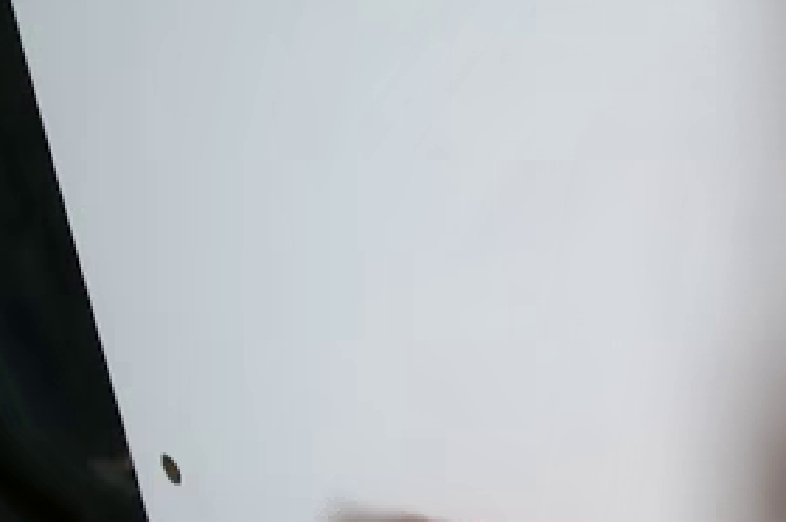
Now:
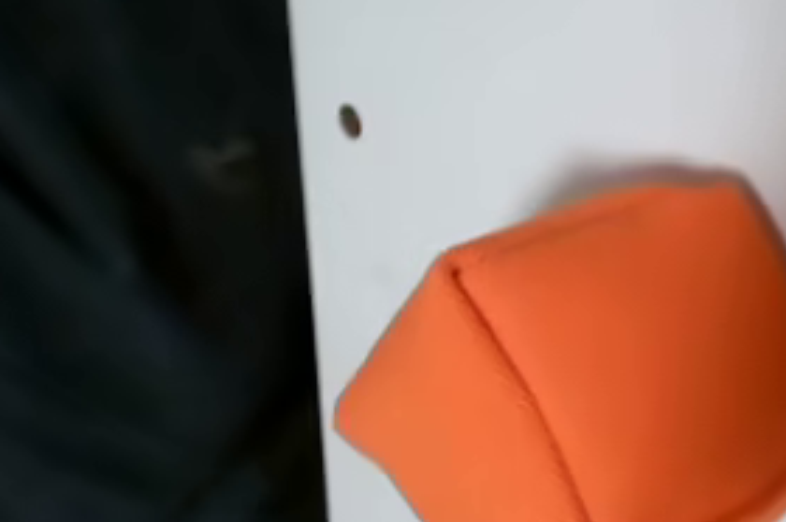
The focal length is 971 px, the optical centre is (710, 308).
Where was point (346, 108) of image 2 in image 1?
[166, 458]
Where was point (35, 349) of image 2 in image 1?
out of view
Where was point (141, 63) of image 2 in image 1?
[34, 389]
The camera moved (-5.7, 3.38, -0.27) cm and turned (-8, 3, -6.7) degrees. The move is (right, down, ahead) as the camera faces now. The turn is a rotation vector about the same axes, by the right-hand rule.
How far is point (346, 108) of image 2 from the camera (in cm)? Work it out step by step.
In image 1: (166, 458)
Lens distortion: small
With the camera's turn undone = (166, 458) rotated by (8, -3, 6.7) degrees = (95, 255)
Parallax in x = 95 - 346 = -251 px
Pixels from centre = 95 - 710 = -615 px
Depth = (focal length * move right - pixels from centre * move ahead) / parallax = (971 * (-5.7) - (-615) * (-0.27)) / (-251) = (-5534.7 - 166.05) / (-251) = -5700.75 / (-251) = 22.7 cm
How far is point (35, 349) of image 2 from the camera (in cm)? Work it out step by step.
In image 1: out of view, so can't triangulate
Depth ≈ 36.7 cm
